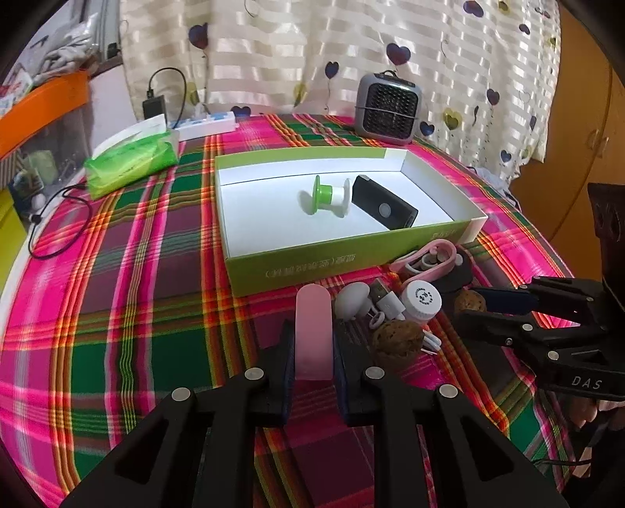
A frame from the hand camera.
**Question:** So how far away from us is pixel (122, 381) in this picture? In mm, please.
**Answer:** 99

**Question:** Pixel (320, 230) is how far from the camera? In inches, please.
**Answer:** 7.9

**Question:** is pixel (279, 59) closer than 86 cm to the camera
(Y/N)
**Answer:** Y

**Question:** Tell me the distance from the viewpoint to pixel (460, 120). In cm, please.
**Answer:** 56.2

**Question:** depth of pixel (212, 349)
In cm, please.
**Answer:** 12.5

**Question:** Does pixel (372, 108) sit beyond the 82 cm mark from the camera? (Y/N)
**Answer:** N

